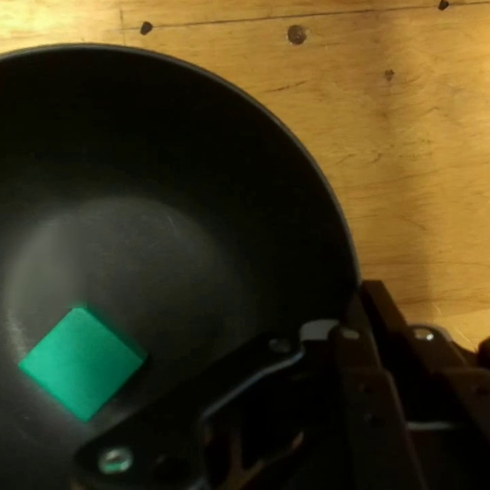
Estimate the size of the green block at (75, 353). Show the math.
Physical size ≈ 3.7 cm
Endpoints: (49, 331), (118, 391)
Apparent size = √((118 − 49)² + (391 − 331)²) = 91 px
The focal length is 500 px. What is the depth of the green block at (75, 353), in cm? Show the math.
Depth = focal length × physical size / apparent size = 500 × 3.7 / 91 = 20.3 cm
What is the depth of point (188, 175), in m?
0.198
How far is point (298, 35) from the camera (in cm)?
23.8
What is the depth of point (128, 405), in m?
0.212
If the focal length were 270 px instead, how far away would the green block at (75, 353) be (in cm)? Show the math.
Depth = focal length × physical size / apparent size = 270 × 3.7 / 91 = 11.0 cm
